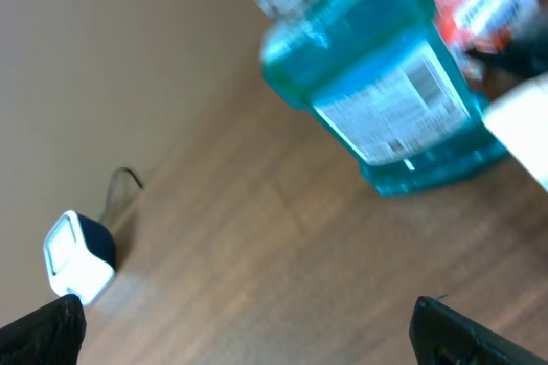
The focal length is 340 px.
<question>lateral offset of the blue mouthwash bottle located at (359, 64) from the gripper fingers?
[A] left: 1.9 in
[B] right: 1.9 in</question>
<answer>[B] right: 1.9 in</answer>
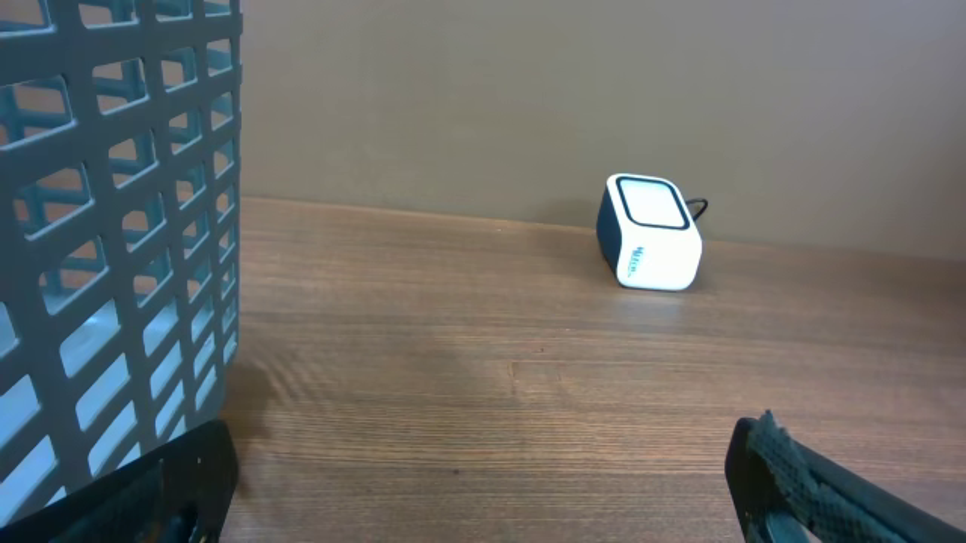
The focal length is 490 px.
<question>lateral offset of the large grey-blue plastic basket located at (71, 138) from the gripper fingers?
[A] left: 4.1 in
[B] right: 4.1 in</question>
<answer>[A] left: 4.1 in</answer>
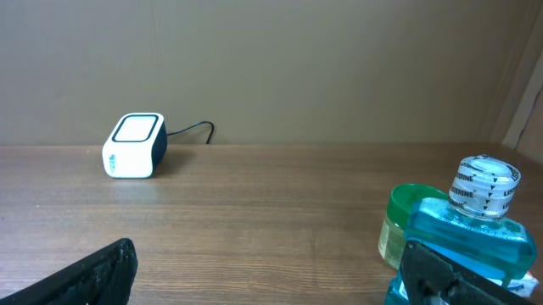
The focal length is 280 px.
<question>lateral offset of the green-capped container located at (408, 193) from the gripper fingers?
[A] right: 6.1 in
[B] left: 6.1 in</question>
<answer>[A] right: 6.1 in</answer>
